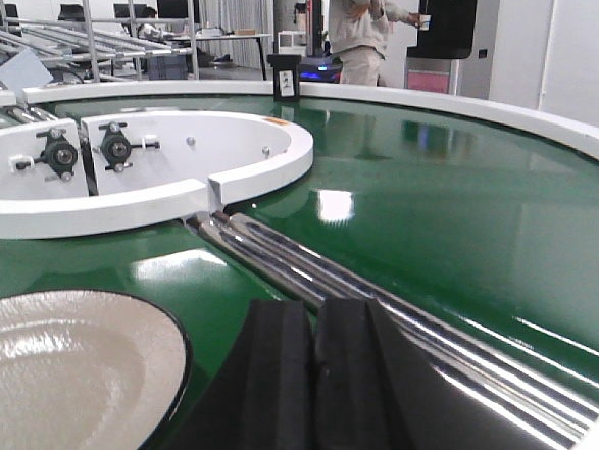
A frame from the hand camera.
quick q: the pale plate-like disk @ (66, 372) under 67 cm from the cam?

yes

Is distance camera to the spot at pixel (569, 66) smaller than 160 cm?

no

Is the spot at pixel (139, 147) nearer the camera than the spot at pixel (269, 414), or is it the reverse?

the spot at pixel (269, 414)

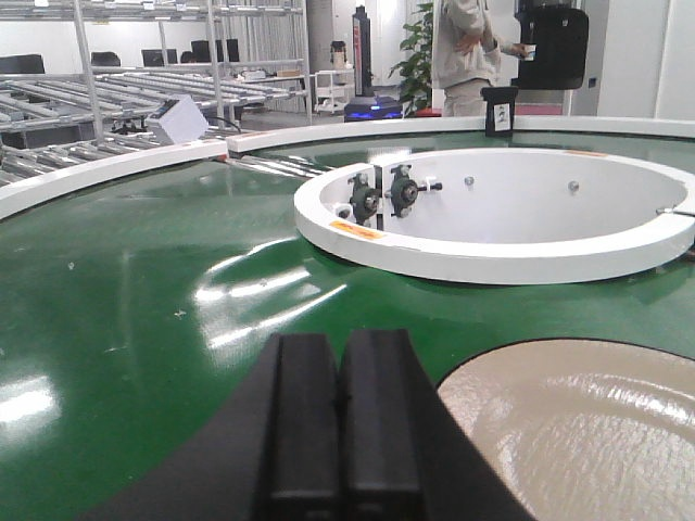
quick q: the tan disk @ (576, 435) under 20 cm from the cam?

no

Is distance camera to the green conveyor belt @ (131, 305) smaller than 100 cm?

yes

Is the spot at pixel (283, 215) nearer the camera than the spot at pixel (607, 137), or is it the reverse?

the spot at pixel (283, 215)

